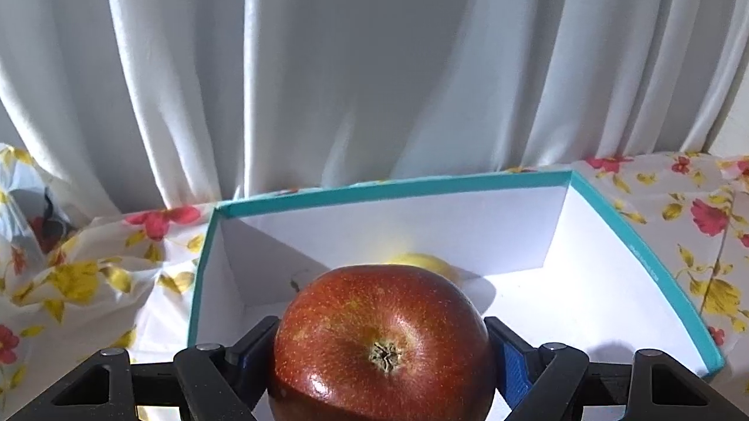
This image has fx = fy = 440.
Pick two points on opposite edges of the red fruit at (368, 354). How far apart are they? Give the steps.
Physical span ≈ 5.8 cm
Endpoints: (273, 354), (492, 354)
Span in pixels = 492 - 273 = 219 px
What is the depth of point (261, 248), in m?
0.329
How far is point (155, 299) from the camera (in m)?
0.361
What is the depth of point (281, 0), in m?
0.339
